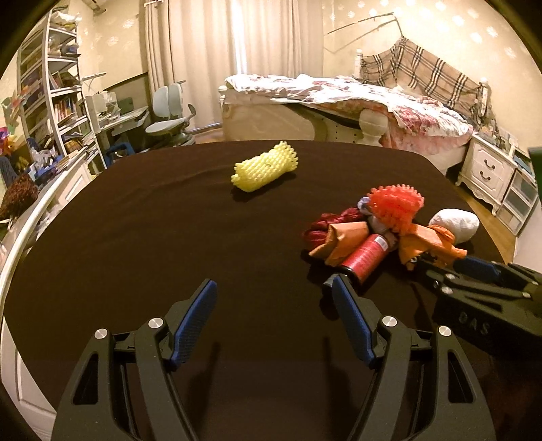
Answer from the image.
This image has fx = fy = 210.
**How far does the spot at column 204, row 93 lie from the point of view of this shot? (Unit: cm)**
It's about 208.2cm away.

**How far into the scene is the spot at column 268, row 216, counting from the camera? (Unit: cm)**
Looks like 21.6cm.

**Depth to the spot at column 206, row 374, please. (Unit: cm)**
The camera is 10.5cm from the spot at column 206, row 374.

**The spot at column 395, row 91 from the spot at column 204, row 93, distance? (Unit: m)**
I'd say 2.200m.

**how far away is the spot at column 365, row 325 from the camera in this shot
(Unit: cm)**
It's roughly 7.1cm from the lens.

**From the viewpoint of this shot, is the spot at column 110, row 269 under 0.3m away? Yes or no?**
Yes.

